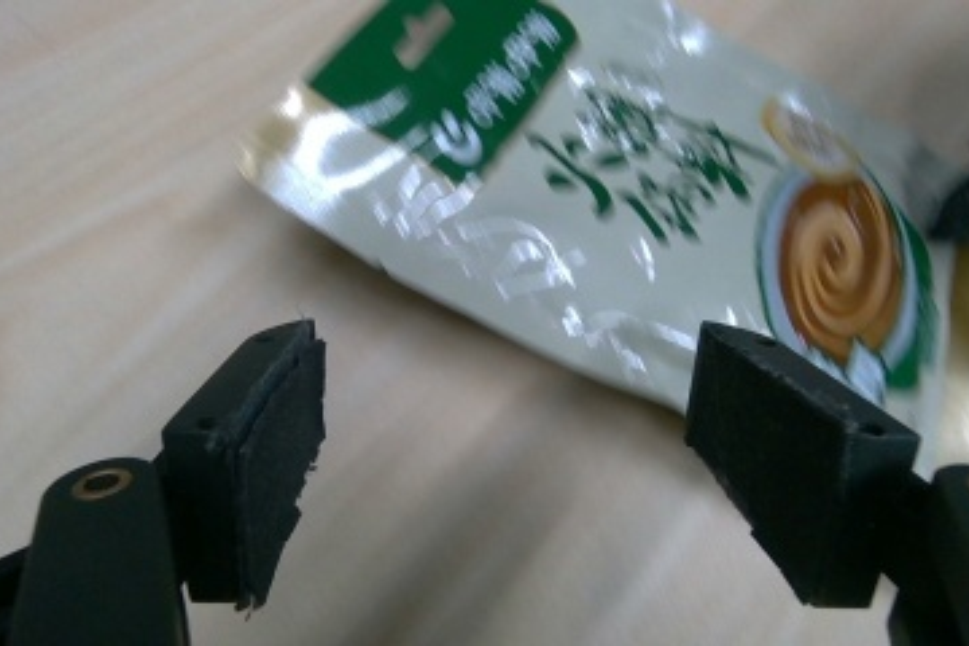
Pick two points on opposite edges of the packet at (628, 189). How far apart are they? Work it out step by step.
Real size ~ 17.2 cm
Edges: (344, 47), (943, 347)
Size in pixels = sqrt((943 - 344)**2 + (347 - 47)**2) = 670 px
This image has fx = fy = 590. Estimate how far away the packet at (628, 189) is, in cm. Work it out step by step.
Distance = focal length * real size / size in pixels = 590 * 17.2 / 670 = 15.1 cm
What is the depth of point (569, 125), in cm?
15.5
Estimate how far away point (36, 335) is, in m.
0.135
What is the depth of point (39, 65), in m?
0.165
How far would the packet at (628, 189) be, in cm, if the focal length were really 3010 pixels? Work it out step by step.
Distance = focal length * real size / size in pixels = 3010 * 17.2 / 670 = 77.3 cm
